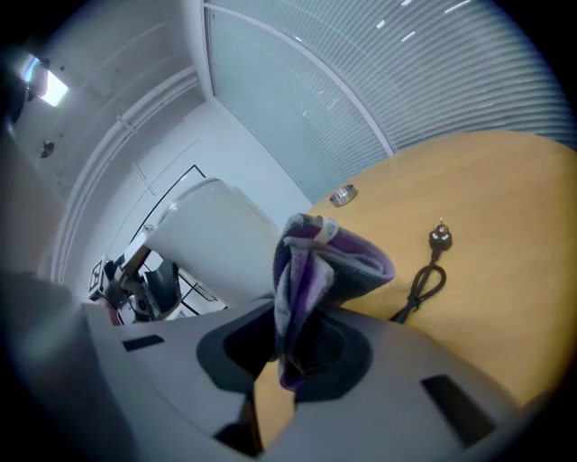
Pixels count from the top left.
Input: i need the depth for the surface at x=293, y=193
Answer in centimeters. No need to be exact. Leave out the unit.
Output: 164
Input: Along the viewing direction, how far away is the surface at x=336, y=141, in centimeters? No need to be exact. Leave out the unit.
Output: 72
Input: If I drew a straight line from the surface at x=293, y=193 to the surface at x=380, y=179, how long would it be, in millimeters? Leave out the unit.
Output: 1275
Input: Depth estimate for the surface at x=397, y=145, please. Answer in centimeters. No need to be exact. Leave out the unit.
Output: 47
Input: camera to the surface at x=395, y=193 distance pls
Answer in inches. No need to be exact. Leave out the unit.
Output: 12
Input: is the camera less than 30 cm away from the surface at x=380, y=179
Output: no
